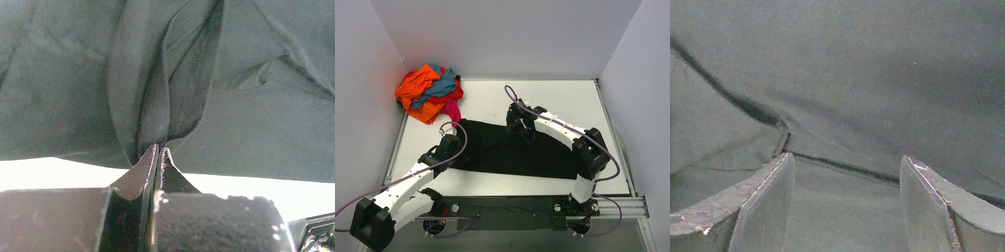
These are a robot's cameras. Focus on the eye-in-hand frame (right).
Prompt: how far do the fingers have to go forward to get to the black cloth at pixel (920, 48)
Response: about 7.8 cm

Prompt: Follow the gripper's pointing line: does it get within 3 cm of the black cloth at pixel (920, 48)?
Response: no

